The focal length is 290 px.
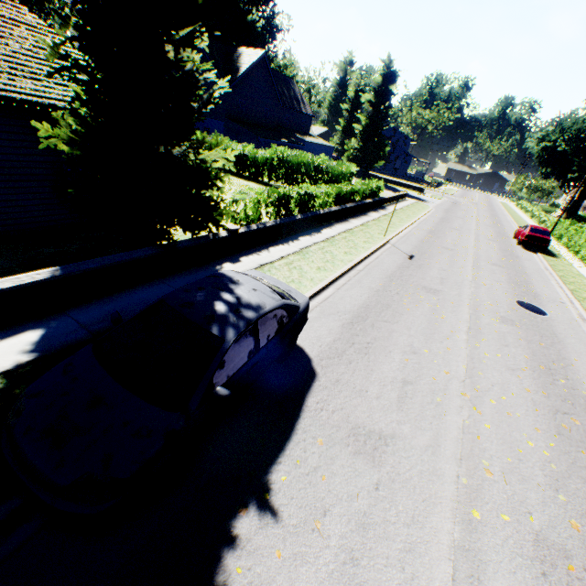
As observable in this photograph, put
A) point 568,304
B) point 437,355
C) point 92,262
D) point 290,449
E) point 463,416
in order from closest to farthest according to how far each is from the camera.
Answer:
point 290,449, point 463,416, point 92,262, point 437,355, point 568,304

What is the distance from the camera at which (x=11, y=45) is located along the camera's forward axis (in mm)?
7500

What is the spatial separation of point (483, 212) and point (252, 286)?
44906 millimetres

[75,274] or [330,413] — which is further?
[75,274]

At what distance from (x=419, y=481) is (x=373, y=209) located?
22.0 meters

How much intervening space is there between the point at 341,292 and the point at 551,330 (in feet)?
25.4

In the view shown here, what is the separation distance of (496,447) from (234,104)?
38.1m

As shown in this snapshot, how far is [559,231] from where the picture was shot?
2983 centimetres

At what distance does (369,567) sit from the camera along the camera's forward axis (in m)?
3.40

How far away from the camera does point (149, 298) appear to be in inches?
271

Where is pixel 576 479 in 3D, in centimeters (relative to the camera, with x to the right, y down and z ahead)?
(491, 323, 508)

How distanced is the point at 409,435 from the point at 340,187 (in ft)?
52.1

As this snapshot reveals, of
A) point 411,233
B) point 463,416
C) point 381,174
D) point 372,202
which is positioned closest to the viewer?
point 463,416

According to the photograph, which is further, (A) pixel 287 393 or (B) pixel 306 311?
(B) pixel 306 311

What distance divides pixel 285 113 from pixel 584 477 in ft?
152

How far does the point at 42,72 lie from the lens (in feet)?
25.6

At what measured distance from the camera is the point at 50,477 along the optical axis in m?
2.85

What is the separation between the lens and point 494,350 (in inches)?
328

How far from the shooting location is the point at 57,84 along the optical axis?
796 centimetres

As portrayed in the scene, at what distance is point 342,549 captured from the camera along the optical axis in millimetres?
3498

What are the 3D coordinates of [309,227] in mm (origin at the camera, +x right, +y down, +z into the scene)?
(873, -3374, 15102)

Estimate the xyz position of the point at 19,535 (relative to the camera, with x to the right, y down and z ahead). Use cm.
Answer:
(-284, 252, 304)

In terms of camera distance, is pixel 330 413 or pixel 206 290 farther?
pixel 330 413
